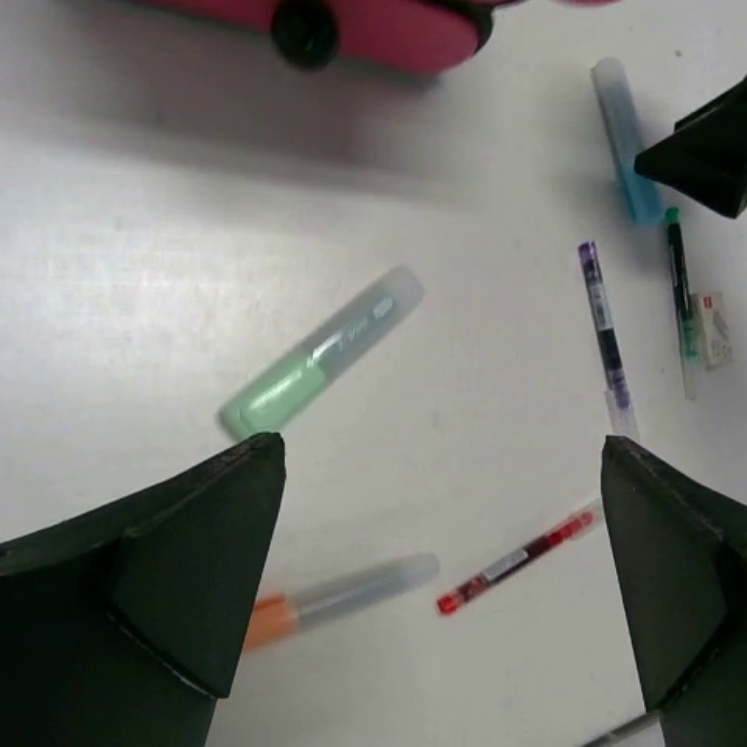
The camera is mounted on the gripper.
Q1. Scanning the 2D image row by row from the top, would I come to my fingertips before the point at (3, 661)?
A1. yes

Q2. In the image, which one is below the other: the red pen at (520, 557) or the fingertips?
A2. the red pen at (520, 557)

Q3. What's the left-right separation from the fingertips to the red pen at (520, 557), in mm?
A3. 38 mm right

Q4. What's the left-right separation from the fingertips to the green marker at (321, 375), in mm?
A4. 59 mm left

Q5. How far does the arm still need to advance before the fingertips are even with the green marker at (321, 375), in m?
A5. about 0.10 m

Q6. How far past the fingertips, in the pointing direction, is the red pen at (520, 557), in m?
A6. about 0.06 m

